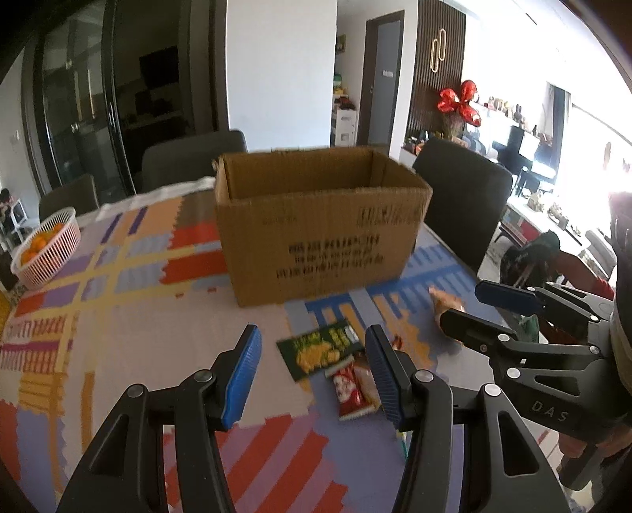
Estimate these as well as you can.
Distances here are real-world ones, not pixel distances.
Could you work out the distance between pixel [322, 312] and pixel [413, 208]?
=> 6.5 inches
Does pixel [179, 97] appear deeper in the image than pixel [375, 90]? (yes/no)
=> no
Please tell me the depth of pixel [413, 208] as seen from the camera.
=> 9.7 inches
Could you figure out which of pixel [329, 179] and pixel [322, 312] is farther away?
=> pixel [329, 179]
Does pixel [460, 268] fall at a range of less than 6.5 inches from the camera? (yes/no)
=> no
How much distance separates the camera from pixel [185, 87]?
=> 41.4 inches
